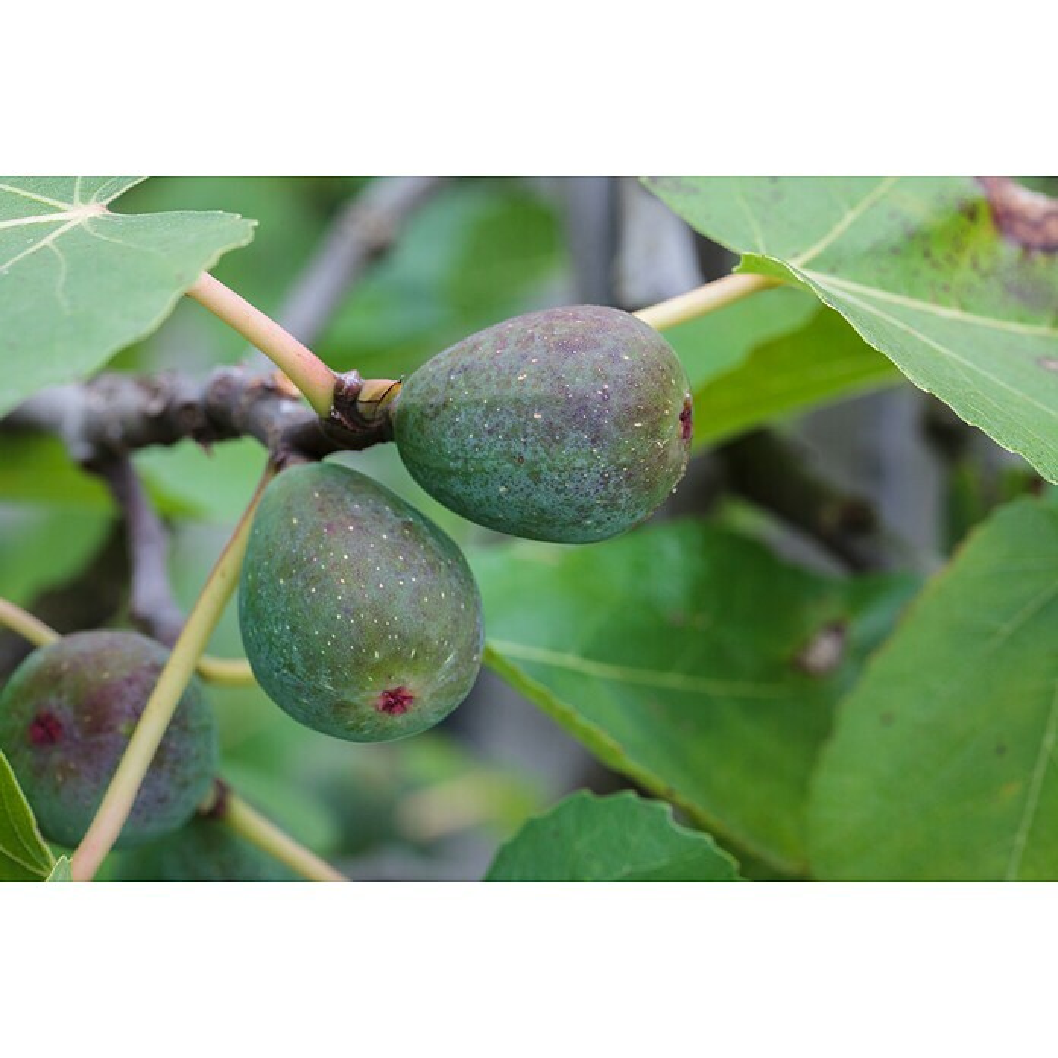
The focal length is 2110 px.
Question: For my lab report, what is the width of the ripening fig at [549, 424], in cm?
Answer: 3.4 cm.

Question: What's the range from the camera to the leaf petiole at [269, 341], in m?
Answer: 0.324 m.

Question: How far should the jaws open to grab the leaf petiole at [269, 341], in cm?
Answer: 0.5 cm.

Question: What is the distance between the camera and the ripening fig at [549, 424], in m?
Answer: 0.308 m.

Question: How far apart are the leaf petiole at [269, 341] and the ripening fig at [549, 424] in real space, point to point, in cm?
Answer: 4.8 cm.

